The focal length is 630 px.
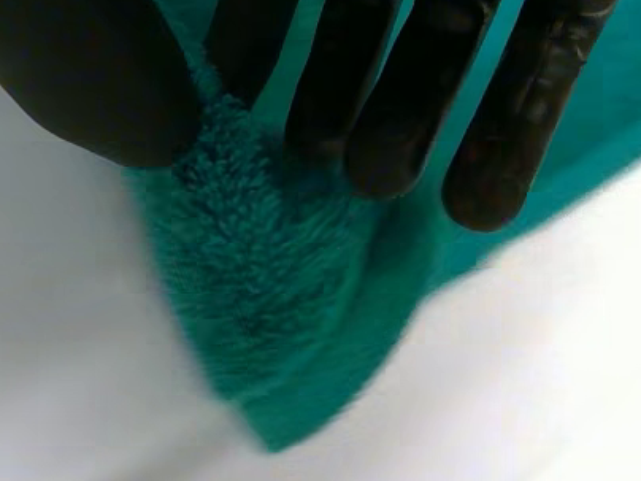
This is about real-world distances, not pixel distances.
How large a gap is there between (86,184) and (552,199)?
17.8cm

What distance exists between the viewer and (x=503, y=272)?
0.237 m

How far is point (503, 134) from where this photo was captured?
0.115 m

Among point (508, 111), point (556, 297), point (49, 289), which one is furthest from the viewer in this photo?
point (556, 297)

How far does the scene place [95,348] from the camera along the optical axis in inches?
6.41

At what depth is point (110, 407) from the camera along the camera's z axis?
0.541ft

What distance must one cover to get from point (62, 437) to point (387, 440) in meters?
0.100

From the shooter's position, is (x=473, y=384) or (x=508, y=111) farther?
(x=473, y=384)

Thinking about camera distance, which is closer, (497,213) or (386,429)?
(497,213)

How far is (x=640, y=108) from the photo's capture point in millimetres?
281

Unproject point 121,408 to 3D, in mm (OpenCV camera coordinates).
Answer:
(-53, 45, 166)

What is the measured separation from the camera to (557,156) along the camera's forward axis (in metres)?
0.256

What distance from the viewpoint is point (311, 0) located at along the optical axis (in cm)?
20.1

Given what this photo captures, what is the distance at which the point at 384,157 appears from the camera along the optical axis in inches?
4.77

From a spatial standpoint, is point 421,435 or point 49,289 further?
point 421,435

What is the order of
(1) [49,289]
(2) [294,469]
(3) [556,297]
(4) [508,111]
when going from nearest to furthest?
(4) [508,111] < (1) [49,289] < (2) [294,469] < (3) [556,297]

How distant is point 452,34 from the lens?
11.7 centimetres

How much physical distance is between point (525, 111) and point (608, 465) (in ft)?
0.642

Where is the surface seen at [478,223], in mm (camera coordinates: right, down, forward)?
(30, -3, 120)

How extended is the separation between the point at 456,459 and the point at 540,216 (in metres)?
0.098

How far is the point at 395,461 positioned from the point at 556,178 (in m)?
0.128

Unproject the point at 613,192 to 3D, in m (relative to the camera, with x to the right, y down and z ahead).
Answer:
(0.126, -0.021, 0.272)

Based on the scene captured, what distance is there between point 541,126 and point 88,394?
0.127m
